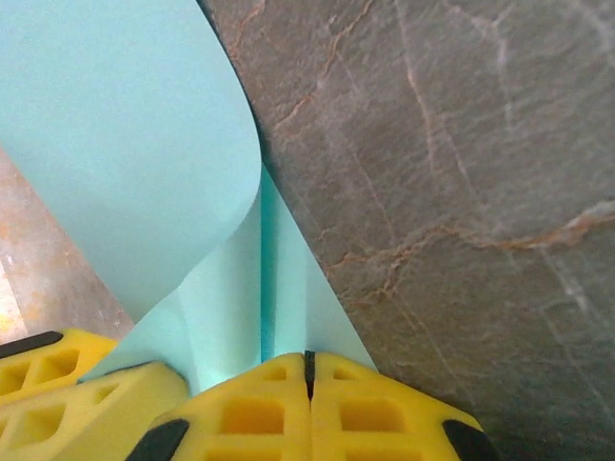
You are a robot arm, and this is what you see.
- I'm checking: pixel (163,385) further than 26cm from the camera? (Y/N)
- N
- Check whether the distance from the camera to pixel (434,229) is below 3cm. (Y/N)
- N
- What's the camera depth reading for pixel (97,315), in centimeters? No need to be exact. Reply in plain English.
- From where the picture was taken, pixel (97,315) is about 24cm away.
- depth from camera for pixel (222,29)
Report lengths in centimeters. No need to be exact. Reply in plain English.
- The camera sees pixel (222,29) at a depth of 8cm.
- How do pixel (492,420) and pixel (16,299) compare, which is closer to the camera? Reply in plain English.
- Between pixel (492,420) and pixel (16,299), the one that comes first in depth is pixel (492,420).
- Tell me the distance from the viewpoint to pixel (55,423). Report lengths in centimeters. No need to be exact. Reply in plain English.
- Pixel (55,423) lies at roughly 10cm from the camera.
